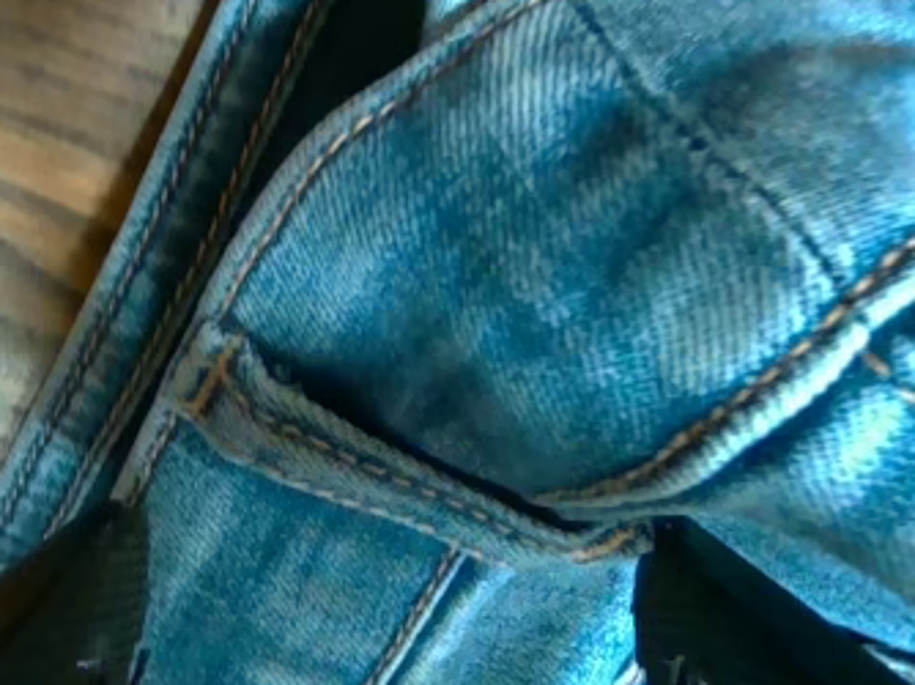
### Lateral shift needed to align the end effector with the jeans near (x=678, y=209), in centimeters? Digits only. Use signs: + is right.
+2.5

